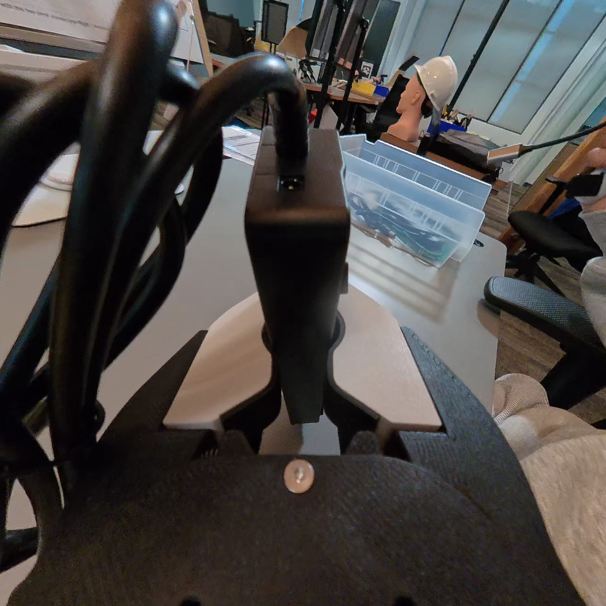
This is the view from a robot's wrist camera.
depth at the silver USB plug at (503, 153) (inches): 12.0
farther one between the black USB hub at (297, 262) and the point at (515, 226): point at (515, 226)
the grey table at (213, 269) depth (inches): 11.5
